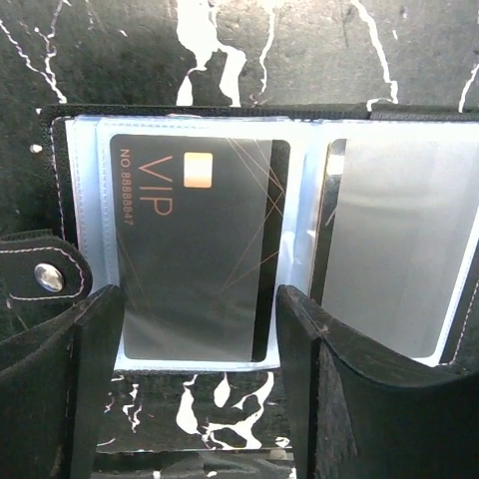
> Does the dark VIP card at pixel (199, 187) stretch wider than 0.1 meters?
No
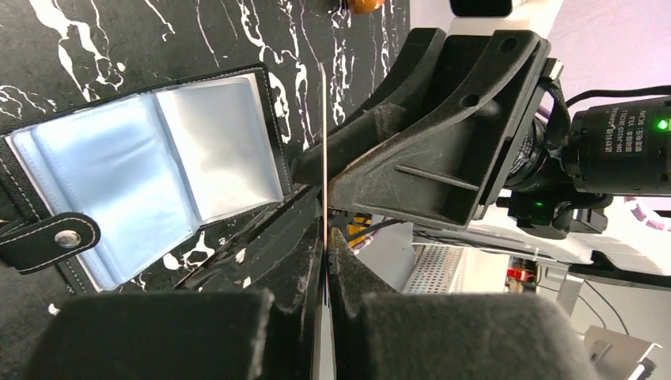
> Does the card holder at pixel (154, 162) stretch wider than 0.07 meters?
Yes
